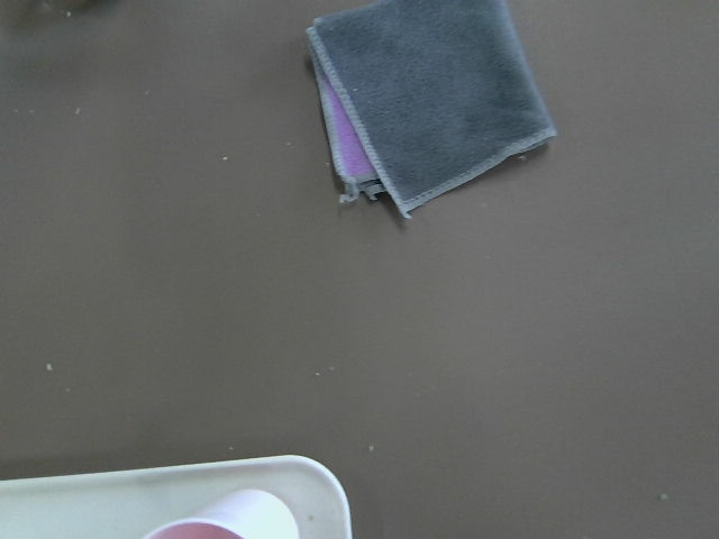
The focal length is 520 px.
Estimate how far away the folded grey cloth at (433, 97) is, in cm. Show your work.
Physical size: about 12.9 cm
Edges: (324, 129), (529, 70)
Apparent size = sqrt((529 - 324)^2 + (129 - 70)^2) = 213 px
Depth = focal length * physical size / apparent size = 520 * 12.9 / 213 = 31.5 cm
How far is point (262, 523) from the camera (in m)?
0.252
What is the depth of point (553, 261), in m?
0.310
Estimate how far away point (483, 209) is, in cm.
31.8
